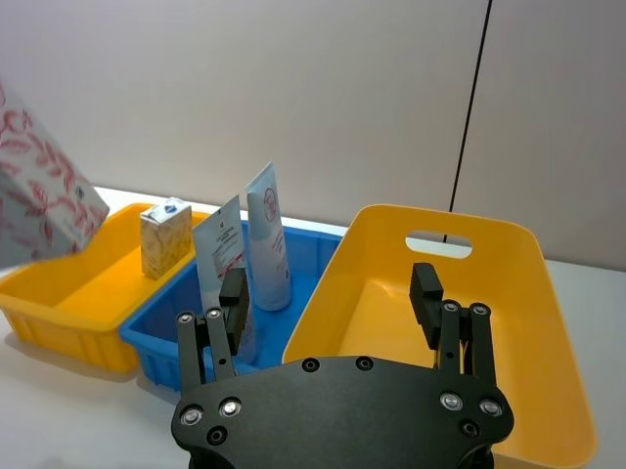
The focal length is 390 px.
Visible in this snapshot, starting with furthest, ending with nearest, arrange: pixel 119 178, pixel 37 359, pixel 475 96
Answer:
1. pixel 119 178
2. pixel 475 96
3. pixel 37 359

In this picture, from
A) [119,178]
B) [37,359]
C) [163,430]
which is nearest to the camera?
[163,430]

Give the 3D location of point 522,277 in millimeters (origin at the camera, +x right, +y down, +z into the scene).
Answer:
(208, 45, 381)

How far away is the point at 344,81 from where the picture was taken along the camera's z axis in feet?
1.672

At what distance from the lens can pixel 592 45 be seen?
1.328 feet

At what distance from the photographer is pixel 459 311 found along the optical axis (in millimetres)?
154

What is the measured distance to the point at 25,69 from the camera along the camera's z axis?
68.0cm

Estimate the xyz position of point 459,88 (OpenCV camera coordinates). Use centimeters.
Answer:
(17.6, -17.7, 46.7)

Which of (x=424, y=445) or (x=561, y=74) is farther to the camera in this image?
(x=561, y=74)

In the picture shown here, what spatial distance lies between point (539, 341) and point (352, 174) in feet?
1.124

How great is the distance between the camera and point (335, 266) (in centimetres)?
37.3

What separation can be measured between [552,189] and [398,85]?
23.8 centimetres

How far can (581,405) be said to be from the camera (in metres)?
0.228

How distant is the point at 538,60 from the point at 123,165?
0.684m

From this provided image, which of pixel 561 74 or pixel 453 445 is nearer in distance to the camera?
pixel 453 445

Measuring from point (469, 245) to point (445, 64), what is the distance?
0.260 m

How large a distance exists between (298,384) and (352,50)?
1.527 ft

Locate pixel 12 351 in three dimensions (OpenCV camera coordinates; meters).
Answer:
(-0.323, 0.127, 0.406)

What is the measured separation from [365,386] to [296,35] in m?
0.492

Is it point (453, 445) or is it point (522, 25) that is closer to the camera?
point (453, 445)

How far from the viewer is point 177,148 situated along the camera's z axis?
66.2 centimetres

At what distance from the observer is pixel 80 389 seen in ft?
1.205

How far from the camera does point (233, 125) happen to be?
0.603 meters
